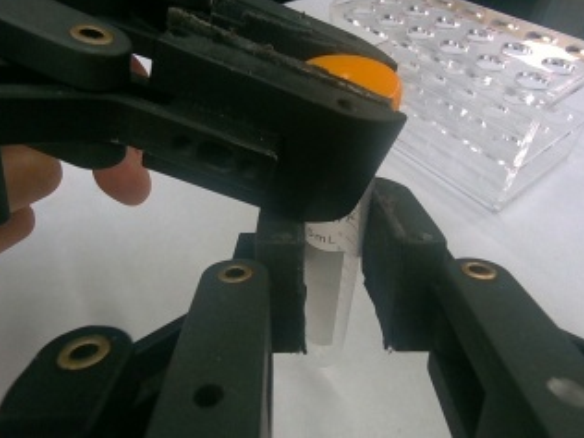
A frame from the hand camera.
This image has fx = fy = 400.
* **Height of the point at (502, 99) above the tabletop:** 61 millimetres
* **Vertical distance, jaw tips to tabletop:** 81 millimetres
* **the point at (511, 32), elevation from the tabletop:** 69 millimetres
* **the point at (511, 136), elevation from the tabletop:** 46 millimetres
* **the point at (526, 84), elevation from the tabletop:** 69 millimetres
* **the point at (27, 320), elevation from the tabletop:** 0 millimetres
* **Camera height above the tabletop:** 168 millimetres
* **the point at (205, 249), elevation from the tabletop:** 0 millimetres
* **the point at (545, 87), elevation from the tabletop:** 71 millimetres
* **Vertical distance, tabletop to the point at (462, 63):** 66 millimetres
